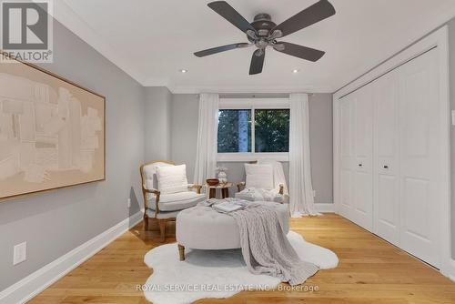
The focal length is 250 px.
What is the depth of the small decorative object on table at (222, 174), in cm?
450.0
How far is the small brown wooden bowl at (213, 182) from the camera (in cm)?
436.3
